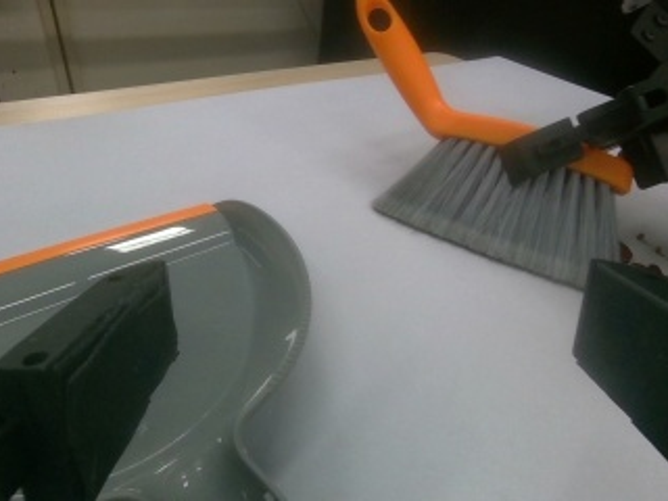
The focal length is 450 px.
(1) Is the bristles at <514, 209> further away from the camera than the point at <69, 128>?
Solution: no
(2) Depth of the point at <635, 435> from the viewer in m? Just the number.
Solution: 0.181
(3) Which has the larger depth value, the point at <595, 347> or the point at <506, 264>?
Solution: point at <506, 264>
(4) What is the distance between the camera and the point at <51, 178> in m? Just the number.
Solution: 0.266
(5) Which is nearer in depth, the point at <42, 197> or the point at <115, 337>?
Solution: point at <115, 337>
